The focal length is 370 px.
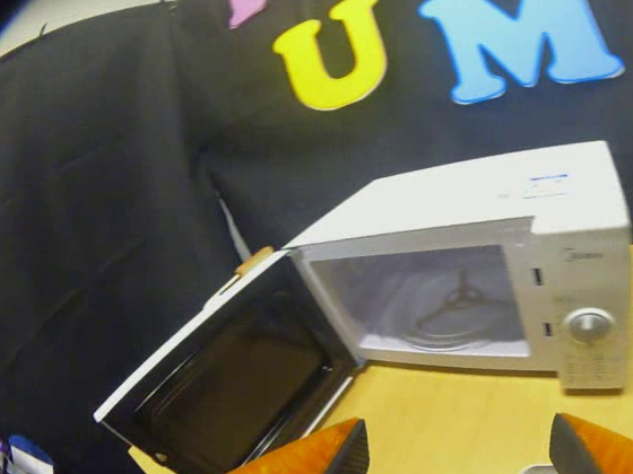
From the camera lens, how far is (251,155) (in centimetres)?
108.0

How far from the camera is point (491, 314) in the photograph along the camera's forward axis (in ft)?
1.495

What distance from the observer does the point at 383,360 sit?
524mm

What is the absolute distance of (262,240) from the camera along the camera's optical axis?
1.224 metres

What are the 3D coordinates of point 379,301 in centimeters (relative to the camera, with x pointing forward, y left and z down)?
(57.5, -9.8, 11.8)

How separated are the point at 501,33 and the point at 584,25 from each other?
159mm

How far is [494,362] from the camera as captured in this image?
1.274 feet

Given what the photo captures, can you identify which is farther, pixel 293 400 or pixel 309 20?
pixel 309 20

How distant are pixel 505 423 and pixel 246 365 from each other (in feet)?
1.034

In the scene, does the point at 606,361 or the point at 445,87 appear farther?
the point at 445,87

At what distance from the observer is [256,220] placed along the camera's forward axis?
3.923 ft

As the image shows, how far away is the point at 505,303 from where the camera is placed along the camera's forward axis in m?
0.459

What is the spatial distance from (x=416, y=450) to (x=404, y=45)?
2.670 feet

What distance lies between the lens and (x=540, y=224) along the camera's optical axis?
252 mm

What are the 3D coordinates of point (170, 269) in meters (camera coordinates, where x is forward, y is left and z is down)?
(1.121, 0.479, 0.098)

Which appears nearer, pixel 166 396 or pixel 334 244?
pixel 166 396

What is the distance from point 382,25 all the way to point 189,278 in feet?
3.177

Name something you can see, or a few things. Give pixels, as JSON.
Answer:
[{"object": "microwave", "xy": [506, 279]}]
